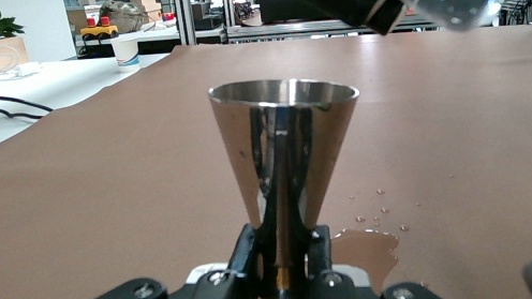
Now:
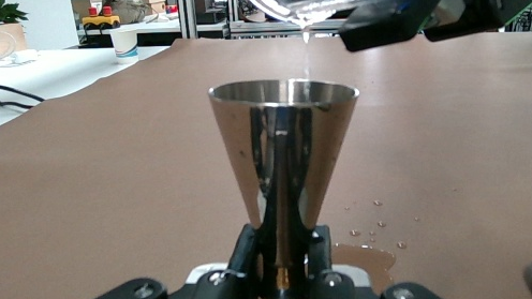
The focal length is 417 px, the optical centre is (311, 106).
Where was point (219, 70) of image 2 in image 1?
[219, 74]
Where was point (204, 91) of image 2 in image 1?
[206, 95]
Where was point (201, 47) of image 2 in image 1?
[200, 53]
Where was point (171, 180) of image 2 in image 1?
[183, 179]
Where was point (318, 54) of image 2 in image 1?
[315, 55]
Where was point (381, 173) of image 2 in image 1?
[383, 164]
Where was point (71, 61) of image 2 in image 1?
[75, 71]
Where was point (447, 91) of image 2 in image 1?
[443, 85]
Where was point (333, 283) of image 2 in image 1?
on the gripper
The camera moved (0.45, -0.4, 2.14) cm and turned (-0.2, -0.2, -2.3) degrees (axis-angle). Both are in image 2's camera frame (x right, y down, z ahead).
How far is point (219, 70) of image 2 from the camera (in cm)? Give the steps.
Match in image 1: (219, 74)
Lens distortion: small
Without the rotation = (219, 74) rotated by (0.2, 0.2, 2.3) degrees = (222, 69)
Shift in x = 222 - 219 = 3 px, too small to triangulate
Estimated depth: about 90.3 cm
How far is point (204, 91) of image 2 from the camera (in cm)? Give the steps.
Match in image 1: (206, 95)
Lens distortion: small
Without the rotation = (206, 95) rotated by (0.2, 0.2, 2.3) degrees = (208, 89)
Shift in x = 208 - 204 = 4 px, too small to triangulate
Estimated depth: about 72.1 cm
